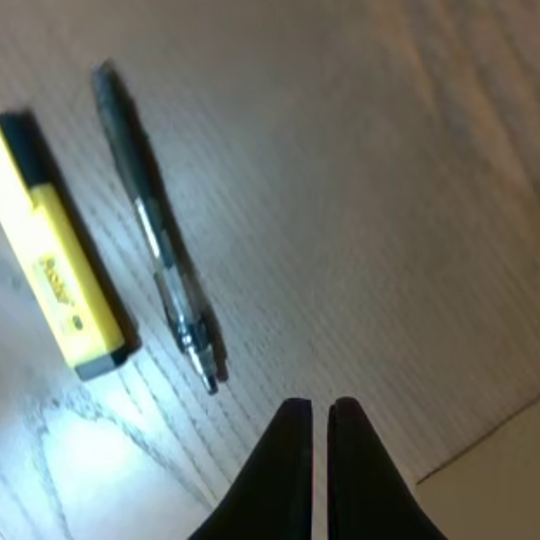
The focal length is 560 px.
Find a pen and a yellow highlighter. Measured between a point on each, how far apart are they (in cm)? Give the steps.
Pen: pixel (125, 134), depth: about 22.6 cm
Yellow highlighter: pixel (2, 141), depth: about 22.4 cm
Difference in the image plane: about 4.9 cm
Depth difference = 22.6 - 22.4 = 0.2 cm
Straight-line distance = sqrt(difference in the image plane^2 + depth difference^2) = sqrt(4.9^2 + 0.2^2) = 4.9 cm
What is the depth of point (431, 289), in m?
0.231
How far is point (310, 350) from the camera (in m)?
0.240
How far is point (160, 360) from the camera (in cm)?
24.7
